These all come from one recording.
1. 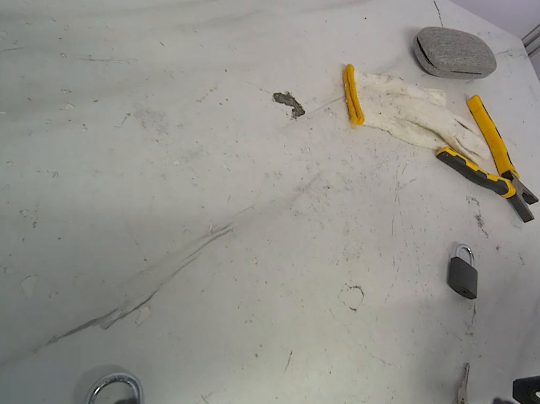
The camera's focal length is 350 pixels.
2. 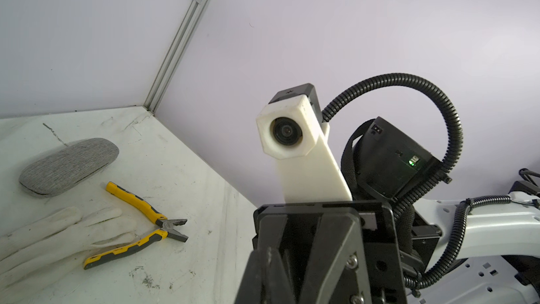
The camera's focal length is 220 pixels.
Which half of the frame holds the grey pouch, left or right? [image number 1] right
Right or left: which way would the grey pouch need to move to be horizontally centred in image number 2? right
